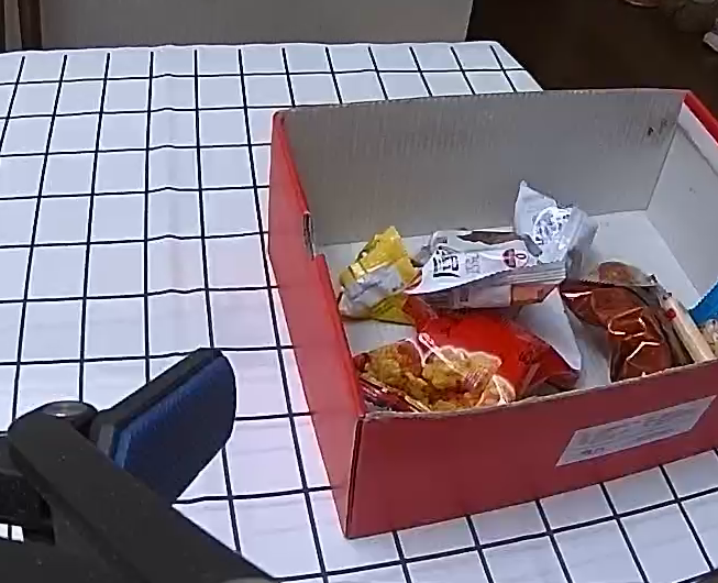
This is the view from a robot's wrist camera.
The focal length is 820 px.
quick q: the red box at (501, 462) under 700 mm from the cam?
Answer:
yes
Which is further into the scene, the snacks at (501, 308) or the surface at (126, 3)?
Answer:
the surface at (126, 3)
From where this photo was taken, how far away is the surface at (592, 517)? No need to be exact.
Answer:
about 390 mm
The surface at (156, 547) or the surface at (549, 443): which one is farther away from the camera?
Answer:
the surface at (549, 443)
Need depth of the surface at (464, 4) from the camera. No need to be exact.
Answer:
about 1411 mm
